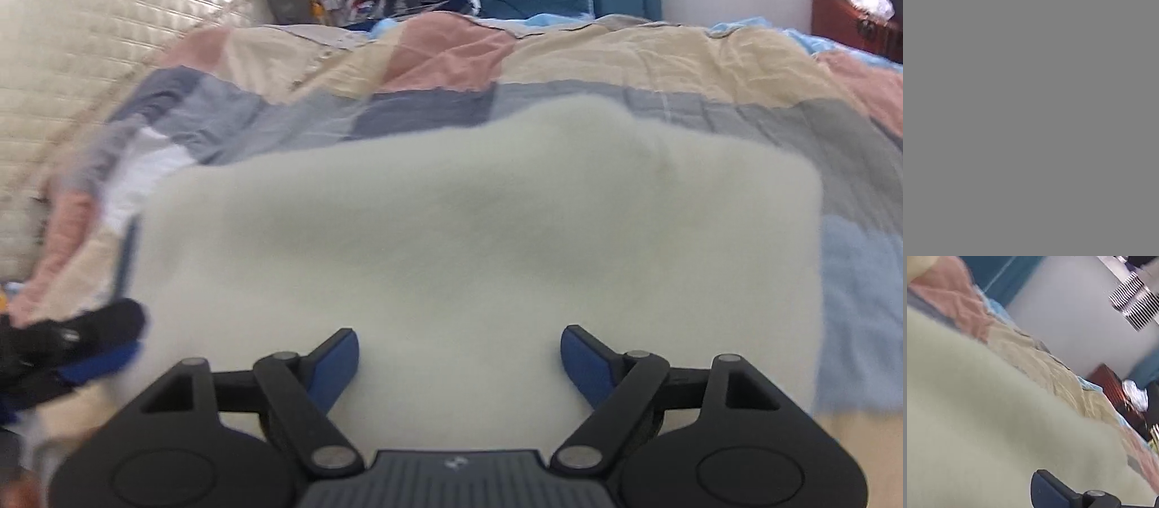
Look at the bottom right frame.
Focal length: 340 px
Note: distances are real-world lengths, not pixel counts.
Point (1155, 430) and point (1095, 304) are 0.92 m apart.
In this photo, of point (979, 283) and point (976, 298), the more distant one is point (979, 283).
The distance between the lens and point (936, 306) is 0.51 m.
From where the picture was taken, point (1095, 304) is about 2.22 m away.
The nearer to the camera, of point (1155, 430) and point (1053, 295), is point (1155, 430).
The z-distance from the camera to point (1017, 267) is 1.99 m.
